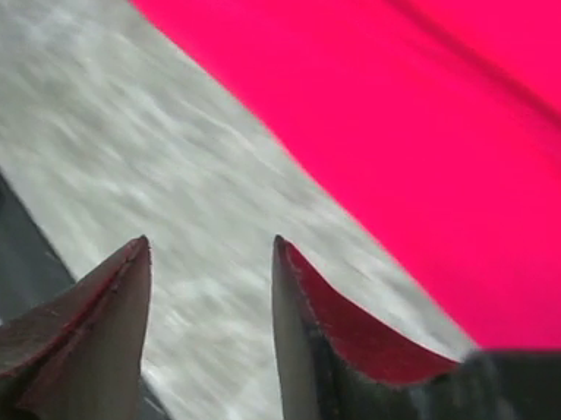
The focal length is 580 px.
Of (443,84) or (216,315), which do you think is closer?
(443,84)

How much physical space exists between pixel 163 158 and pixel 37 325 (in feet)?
0.88

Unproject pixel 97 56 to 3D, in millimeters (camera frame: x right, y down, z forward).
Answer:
(-117, -98, 355)

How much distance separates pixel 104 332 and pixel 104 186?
30.6cm

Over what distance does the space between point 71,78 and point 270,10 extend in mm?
170

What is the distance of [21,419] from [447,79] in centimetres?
22.6

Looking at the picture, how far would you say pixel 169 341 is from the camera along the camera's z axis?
1.288 ft

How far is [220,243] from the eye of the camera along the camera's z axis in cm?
34.4

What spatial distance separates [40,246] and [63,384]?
40.5 centimetres

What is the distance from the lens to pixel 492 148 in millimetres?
247

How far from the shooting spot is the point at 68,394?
0.08 meters

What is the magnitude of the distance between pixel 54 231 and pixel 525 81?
1.117 feet

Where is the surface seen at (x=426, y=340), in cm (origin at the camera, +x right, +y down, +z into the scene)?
(7.1, 6.3, 29.0)

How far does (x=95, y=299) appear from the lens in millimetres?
101

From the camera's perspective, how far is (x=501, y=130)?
243mm

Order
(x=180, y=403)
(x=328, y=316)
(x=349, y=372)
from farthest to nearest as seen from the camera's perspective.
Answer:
1. (x=180, y=403)
2. (x=328, y=316)
3. (x=349, y=372)

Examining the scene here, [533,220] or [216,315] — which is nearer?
[533,220]

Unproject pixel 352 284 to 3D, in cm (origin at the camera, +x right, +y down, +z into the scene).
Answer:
(3.6, 3.8, 30.4)

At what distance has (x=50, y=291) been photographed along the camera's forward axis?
0.45 m

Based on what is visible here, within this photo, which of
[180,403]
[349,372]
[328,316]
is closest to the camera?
[349,372]

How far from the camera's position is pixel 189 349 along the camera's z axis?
384mm

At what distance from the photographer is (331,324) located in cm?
9.2

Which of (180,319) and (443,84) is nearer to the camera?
(443,84)
